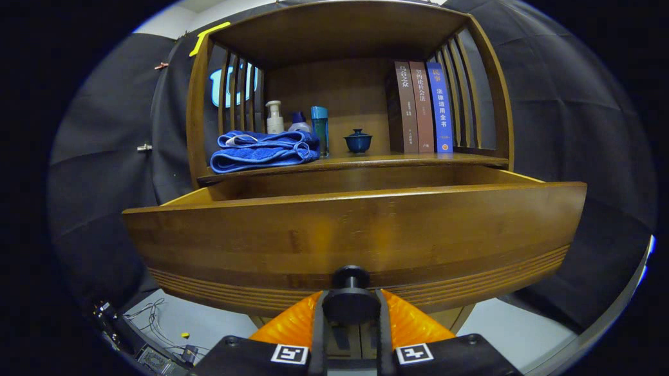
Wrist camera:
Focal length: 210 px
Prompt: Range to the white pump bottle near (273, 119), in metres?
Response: It's about 0.509 metres away.

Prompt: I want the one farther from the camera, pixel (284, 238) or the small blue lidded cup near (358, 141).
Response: My answer is the small blue lidded cup near (358, 141).

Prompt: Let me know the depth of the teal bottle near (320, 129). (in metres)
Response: Roughly 0.496 metres.

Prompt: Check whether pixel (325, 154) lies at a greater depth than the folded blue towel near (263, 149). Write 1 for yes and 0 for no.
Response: 1

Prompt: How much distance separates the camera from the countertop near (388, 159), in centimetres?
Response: About 30.5 centimetres.

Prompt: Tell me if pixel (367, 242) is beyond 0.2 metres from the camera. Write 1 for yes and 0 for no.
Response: 0

